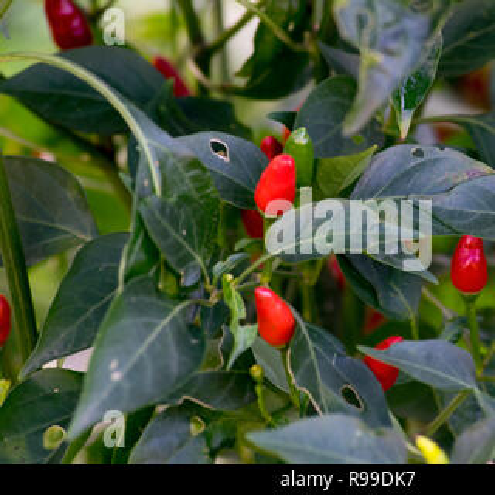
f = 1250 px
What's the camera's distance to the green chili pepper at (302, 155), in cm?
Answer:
43.7 centimetres.
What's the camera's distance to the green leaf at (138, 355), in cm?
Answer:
36.0 centimetres.
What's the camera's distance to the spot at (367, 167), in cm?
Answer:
45.7 centimetres.
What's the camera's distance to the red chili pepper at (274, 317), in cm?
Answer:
41.6 centimetres.
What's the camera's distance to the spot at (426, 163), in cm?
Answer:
45.0 centimetres.
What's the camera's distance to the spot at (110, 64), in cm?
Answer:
53.6 centimetres.
